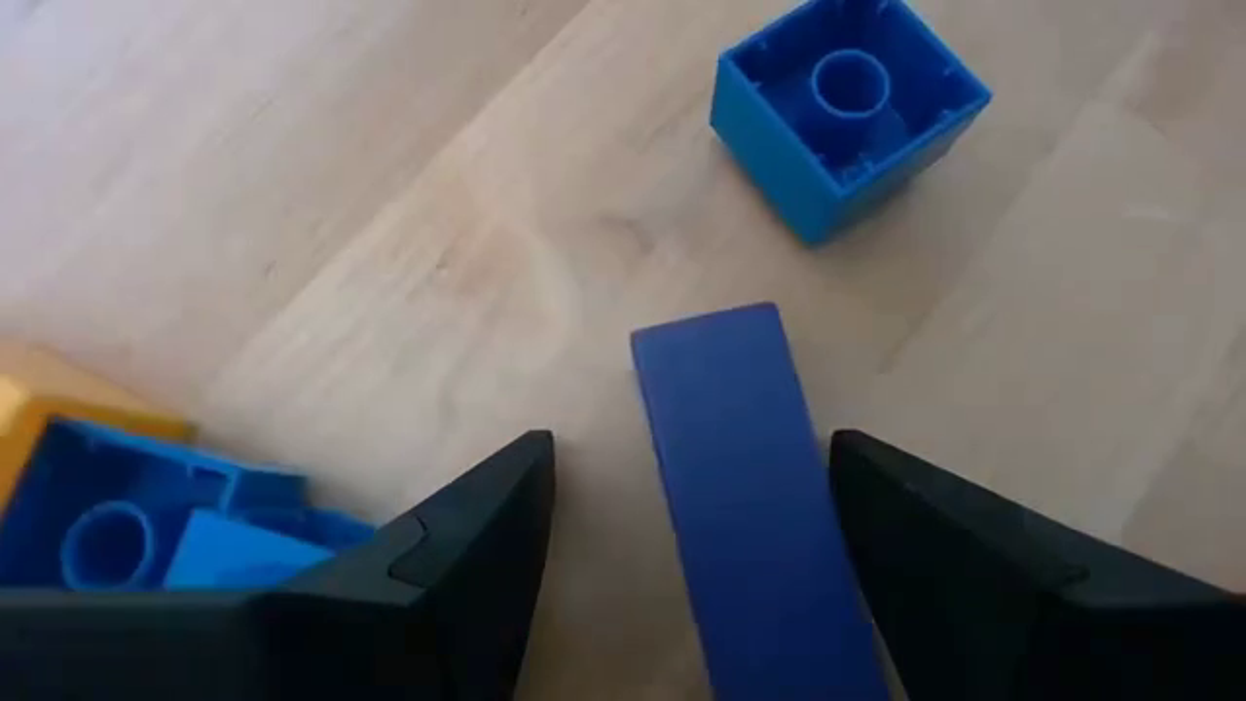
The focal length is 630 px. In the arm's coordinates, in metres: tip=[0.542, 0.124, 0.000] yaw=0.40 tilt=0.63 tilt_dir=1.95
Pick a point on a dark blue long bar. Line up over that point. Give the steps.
Dark blue long bar: pixel (750, 507)
Where the gripper would land: (686, 467)
Offset right in the picture ≈ 0.008 m
Offset up in the picture ≈ -0.008 m
Picture right, in the arm's axes = (cos(yaw), sin(yaw)) = (cos(0.40), sin(0.40)) = (0.921, 0.389)
Picture up, in the arm's axes = (-sin(yaw), cos(yaw)) = (-0.389, 0.921)
Move = offset right × picture right + offset up × picture up = 0.008 × (0.921, 0.389) + (-0.008) × (-0.389, 0.921) = (0.010, -0.004) m
Target = tip + move = (0.542, 0.124) + (0.010, -0.004) = (0.552, 0.120) m
Length of the move = √(0.010² + (-0.004)²) = 0.011 m
Lined up before moving (within 0.02 m)? 0.011 < 0.02, so yes
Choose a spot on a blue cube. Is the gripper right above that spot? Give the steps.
Blue cube: pixel (847, 108)
Where the gripper would land: (686, 467)
Offset right in the picture ≈ 0.028 m
Offset up in the picture ≈ 0.059 m
Picture right, in the arm's axes = (cos(yaw), sin(yaw)) = (cos(0.40), sin(0.40)) = (0.921, 0.389)
Picture up, in the arm's axes = (-sin(yaw), cos(yaw)) = (-0.389, 0.921)
Move = offset right × picture right + offset up × picture up = 0.028 × (0.921, 0.389) + 0.059 × (-0.389, 0.921) = (0.003, 0.065) m
Target = tip + move = (0.542, 0.124) + (0.003, 0.065) = (0.545, 0.189) m
Length of the move = √(0.003² + 0.065²) = 0.065 m
Lined up (within 0.02 m)? 0.065 ≥ 0.02, so no
